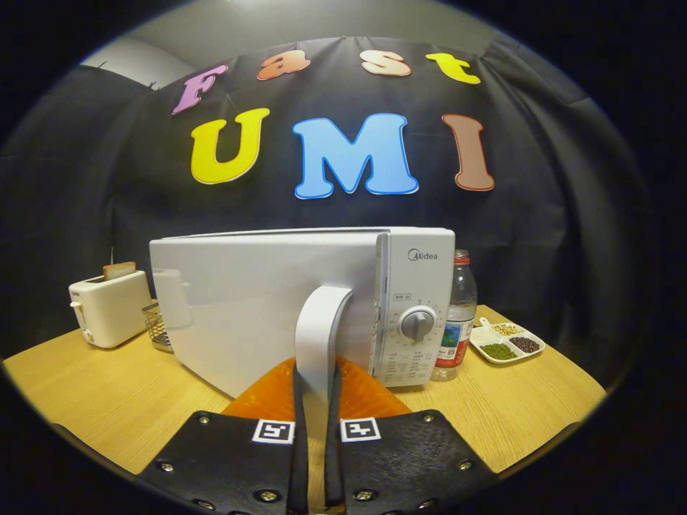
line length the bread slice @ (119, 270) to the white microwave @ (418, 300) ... 0.598 m
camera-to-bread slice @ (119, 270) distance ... 0.349 m
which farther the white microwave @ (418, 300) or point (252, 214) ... Point (252, 214)
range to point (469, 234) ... 0.591 m
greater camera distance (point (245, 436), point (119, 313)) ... Point (119, 313)
